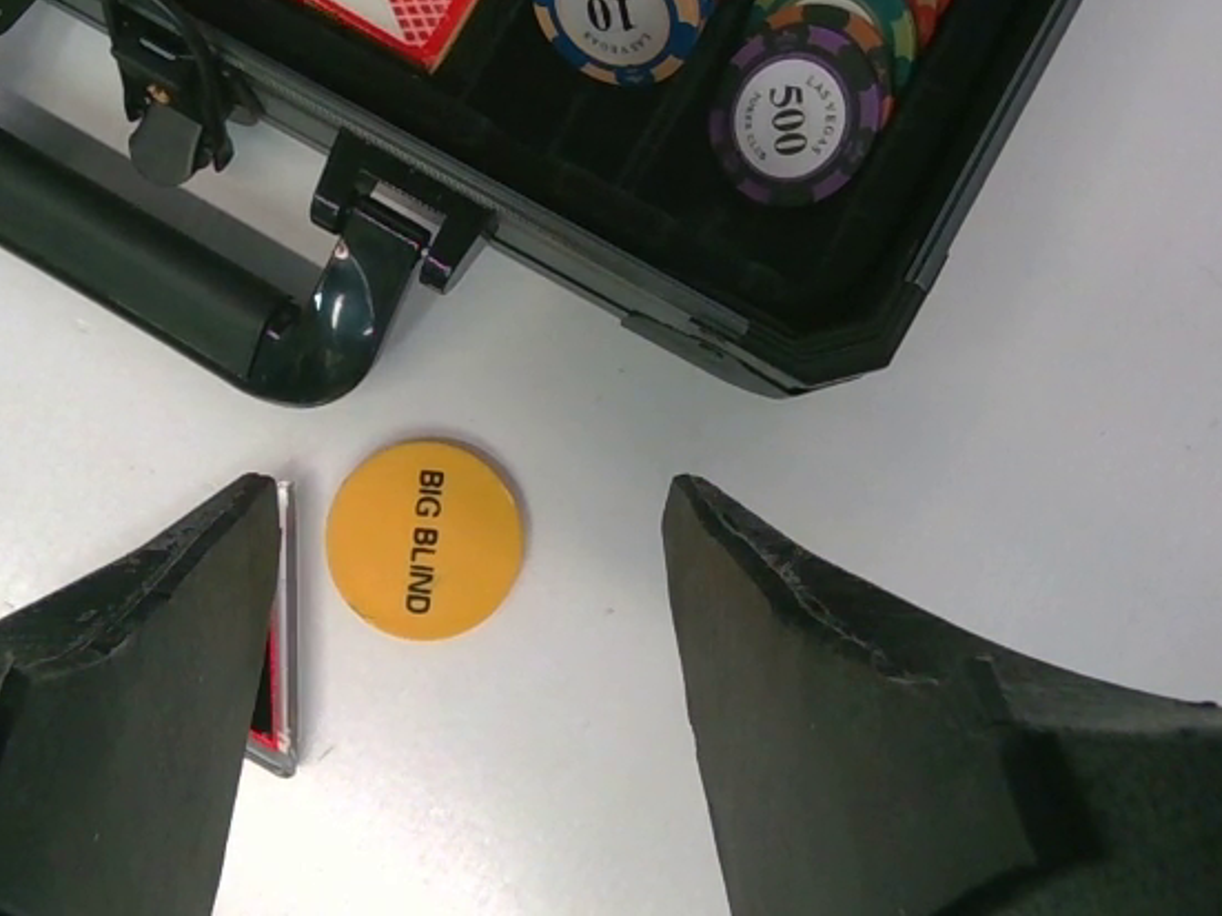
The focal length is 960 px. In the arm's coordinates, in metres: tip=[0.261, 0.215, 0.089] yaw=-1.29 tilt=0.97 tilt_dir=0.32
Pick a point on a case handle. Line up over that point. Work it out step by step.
Case handle: pixel (289, 349)
Going straight down, the gripper lands at: (496, 480)
Error right in the image ~ -0.046 m
Error up in the image ~ 0.030 m
Image right, in the arm's axes = (cos(yaw), sin(yaw)) = (cos(-1.29), sin(-1.29)) = (0.277, -0.961)
Image up, in the arm's axes = (-sin(yaw), cos(yaw)) = (0.961, 0.277)
Move = error right * image right + error up * image up = -0.046 * (0.277, -0.961) + 0.030 * (0.961, 0.277) = (0.016, 0.053) m
Target = tip + move = (0.261, 0.215) + (0.016, 0.053) = (0.277, 0.268) m
Length of the move = sqrt(0.016**2 + 0.053**2) = 0.055 m
Lined up before moving (within 0.02 m)? 0.055 >= 0.02, so no
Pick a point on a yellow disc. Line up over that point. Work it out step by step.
Yellow disc: pixel (424, 540)
Going straight down, the gripper lands at: (496, 480)
Error right in the image ~ -0.017 m
Error up in the image ~ -0.014 m
Image right, in the arm's axes = (cos(yaw), sin(yaw)) = (cos(-1.29), sin(-1.29)) = (0.277, -0.961)
Image up, in the arm's axes = (-sin(yaw), cos(yaw)) = (0.961, 0.277)
Move = error right * image right + error up * image up = -0.017 * (0.277, -0.961) + (-0.014) * (0.961, 0.277) = (-0.018, 0.012) m
Target = tip + move = (0.261, 0.215) + (-0.018, 0.012) = (0.243, 0.227) m
Length of the move = sqrt((-0.018)**2 + 0.012**2) = 0.022 m
Lined up before moving (within 0.02 m)? 0.022 >= 0.02, so no
